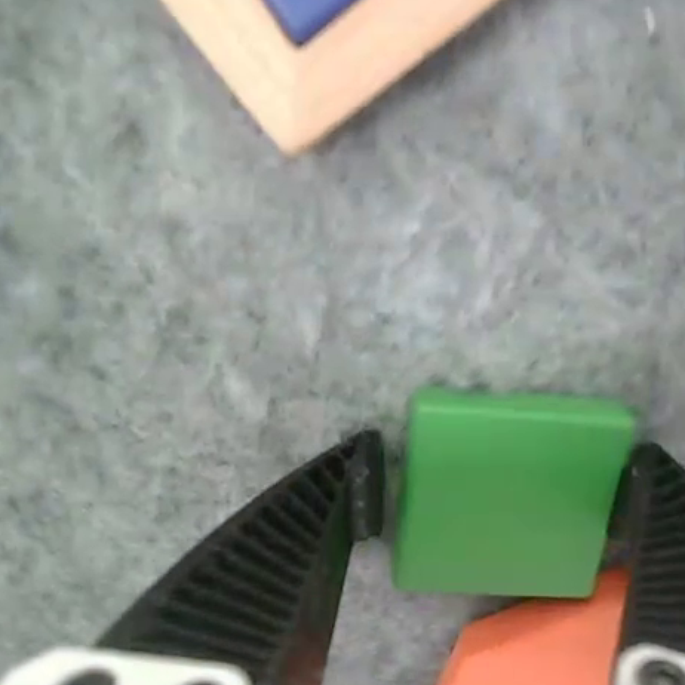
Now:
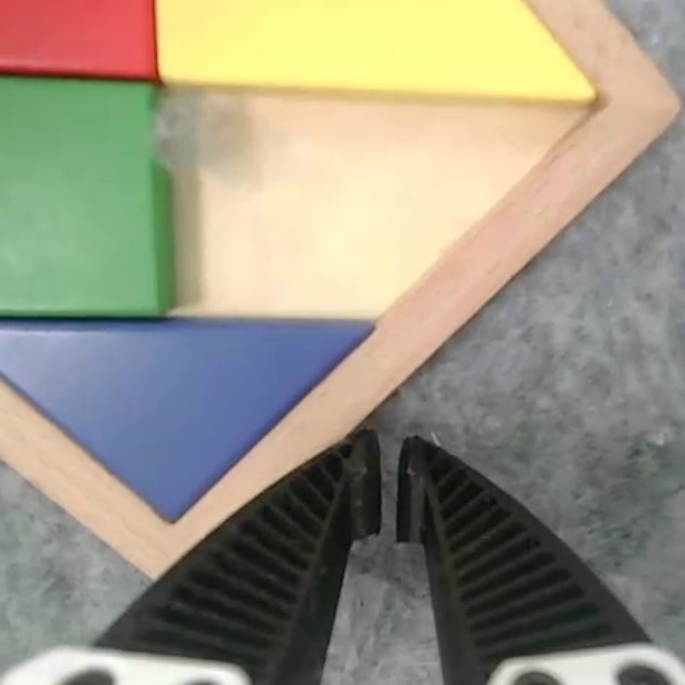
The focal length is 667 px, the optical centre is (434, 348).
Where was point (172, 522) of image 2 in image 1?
[295, 46]
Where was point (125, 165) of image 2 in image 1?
out of view
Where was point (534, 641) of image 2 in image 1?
on the gripper
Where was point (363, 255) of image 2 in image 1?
out of view
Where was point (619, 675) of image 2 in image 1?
on the gripper
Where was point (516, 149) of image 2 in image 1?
out of view
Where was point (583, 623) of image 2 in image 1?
on the gripper
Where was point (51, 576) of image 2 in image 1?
[122, 120]
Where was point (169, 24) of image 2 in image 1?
out of view
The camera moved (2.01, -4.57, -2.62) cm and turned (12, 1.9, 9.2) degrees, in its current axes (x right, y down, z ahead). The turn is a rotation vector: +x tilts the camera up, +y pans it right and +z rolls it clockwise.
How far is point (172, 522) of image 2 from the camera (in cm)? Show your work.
Same point in image 1: (295, 46)
Lens distortion: small
With the camera's turn undone = (295, 46) rotated by (-12, -1.9, -9.2) degrees = (248, 225)
Parallax in y = 225 - 522 = -297 px
Pixels from centre = 225 - 348 = -123 px
Depth = (focal length * move down - pixels from centre * move ahead) / parallax = (667 * (-4.57) - (-123) * (-2.62)) / (-297) = (-3048.19 - 322.26) / (-297) = -3370.45 / (-297) = 11.3 cm
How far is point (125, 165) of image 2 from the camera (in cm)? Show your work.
Same point in image 1: out of view, so can't triangulate
Estimated depth: about 10.5 cm
